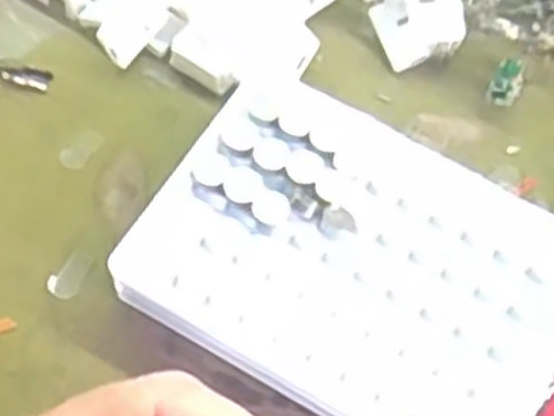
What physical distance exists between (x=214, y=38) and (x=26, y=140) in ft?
0.26

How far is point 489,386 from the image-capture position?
0.950ft

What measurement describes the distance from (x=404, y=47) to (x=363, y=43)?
0.66 inches

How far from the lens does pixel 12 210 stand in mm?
326

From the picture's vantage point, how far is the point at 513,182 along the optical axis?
0.36 metres

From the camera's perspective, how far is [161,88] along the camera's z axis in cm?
36.1

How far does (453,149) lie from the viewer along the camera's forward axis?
365 millimetres

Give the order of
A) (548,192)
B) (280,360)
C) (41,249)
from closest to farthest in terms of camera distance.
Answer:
1. (280,360)
2. (41,249)
3. (548,192)

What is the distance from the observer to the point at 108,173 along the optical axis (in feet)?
1.11

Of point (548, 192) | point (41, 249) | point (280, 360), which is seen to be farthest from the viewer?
point (548, 192)

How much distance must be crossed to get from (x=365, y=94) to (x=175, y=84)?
72 mm

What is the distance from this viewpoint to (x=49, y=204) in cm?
33.0

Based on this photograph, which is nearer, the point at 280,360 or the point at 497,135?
the point at 280,360

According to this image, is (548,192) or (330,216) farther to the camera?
(548,192)

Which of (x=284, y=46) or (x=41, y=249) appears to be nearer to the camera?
(x=41, y=249)

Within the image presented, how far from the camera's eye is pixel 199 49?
35.8 centimetres

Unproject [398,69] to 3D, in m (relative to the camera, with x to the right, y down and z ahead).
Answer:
(0.047, -0.054, 0.379)

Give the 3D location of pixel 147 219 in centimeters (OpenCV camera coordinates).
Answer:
(-4.0, 0.4, 30.1)

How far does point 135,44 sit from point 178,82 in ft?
0.07

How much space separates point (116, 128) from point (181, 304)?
86 mm

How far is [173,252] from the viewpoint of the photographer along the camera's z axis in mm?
299

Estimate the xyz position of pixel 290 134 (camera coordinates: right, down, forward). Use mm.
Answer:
(4, -24, 321)
